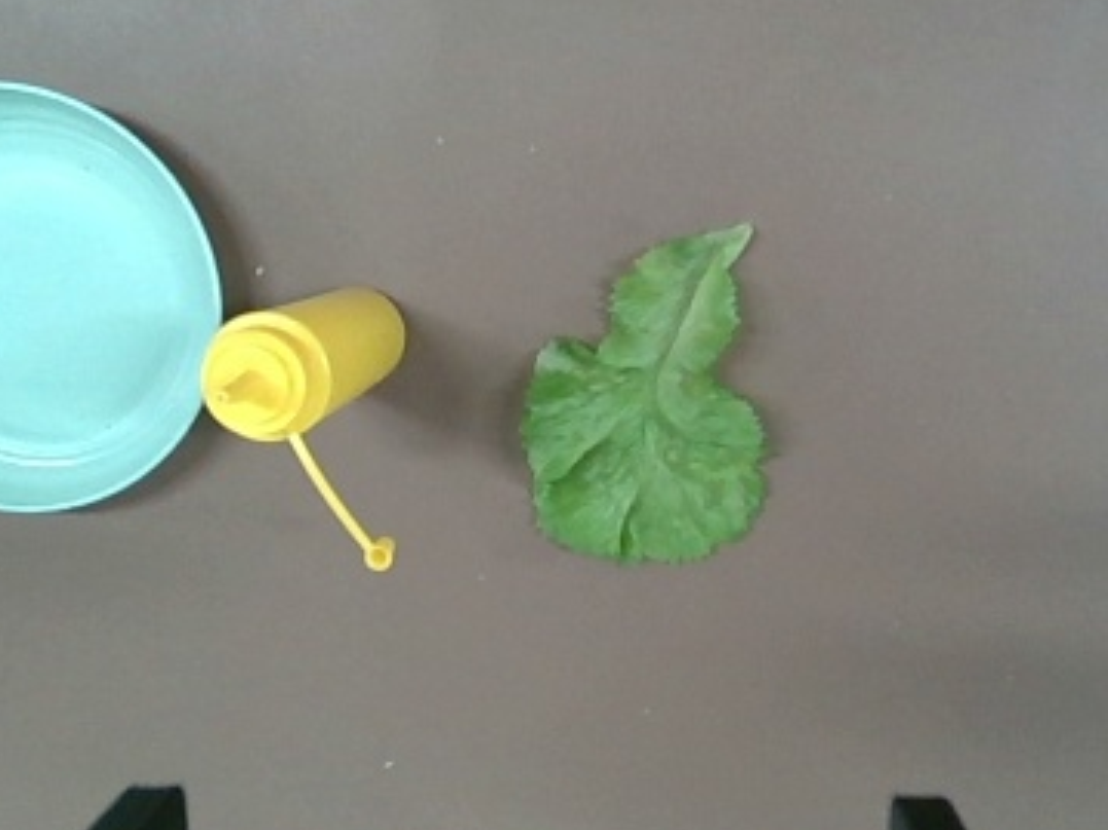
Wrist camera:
Q: Across the image, toward the ruffled green lettuce leaf, which way does the mint-green plate seen at (4, 291) need to go? Left or right?
A: right
Q: Find the mint-green plate seen at (4, 291) in the image. Is the yellow squeeze bottle to the right or left of it?
A: right
Q: Is the ruffled green lettuce leaf too broad to fit between fingers with a 0.06 meters opening? Write 1 for yes and 0 for no.
A: 1
